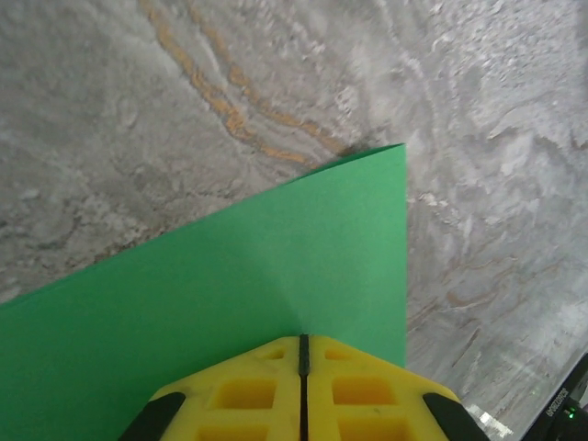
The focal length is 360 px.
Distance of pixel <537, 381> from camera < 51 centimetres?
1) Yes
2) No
1)
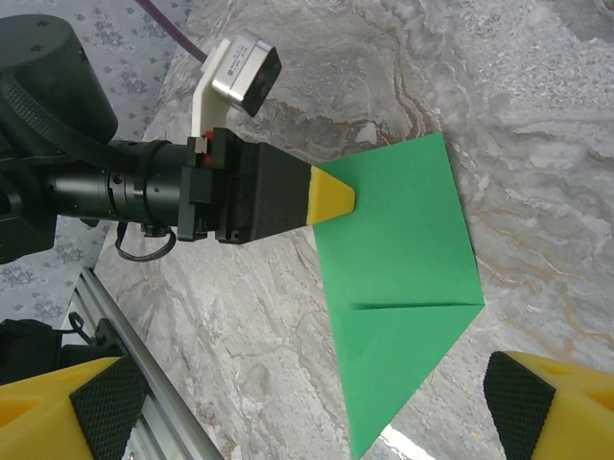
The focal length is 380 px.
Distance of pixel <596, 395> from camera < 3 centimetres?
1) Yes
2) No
2)
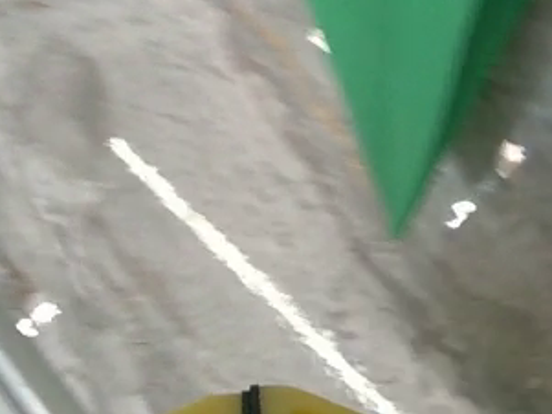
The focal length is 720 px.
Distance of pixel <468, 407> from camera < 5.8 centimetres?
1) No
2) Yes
1)
